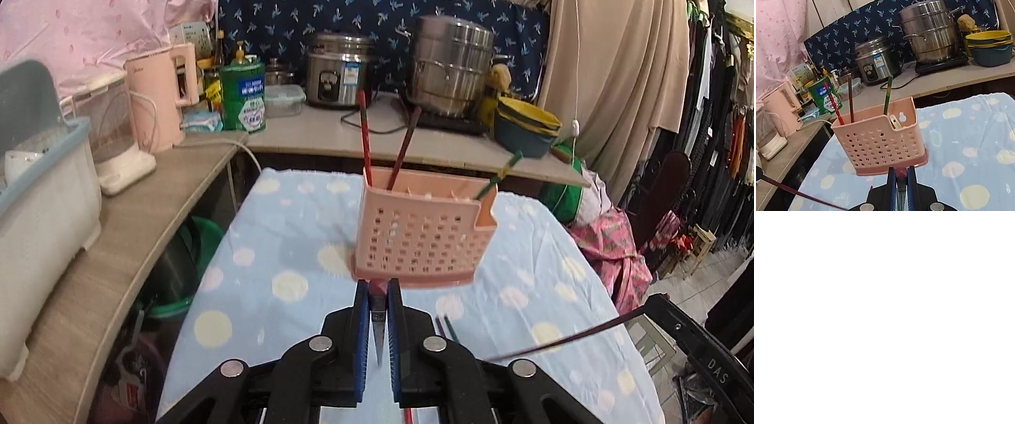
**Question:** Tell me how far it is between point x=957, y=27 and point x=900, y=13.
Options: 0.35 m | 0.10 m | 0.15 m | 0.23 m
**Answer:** 0.35 m

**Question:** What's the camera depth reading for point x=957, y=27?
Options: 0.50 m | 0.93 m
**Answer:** 0.93 m

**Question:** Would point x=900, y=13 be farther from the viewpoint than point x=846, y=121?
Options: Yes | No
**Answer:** Yes

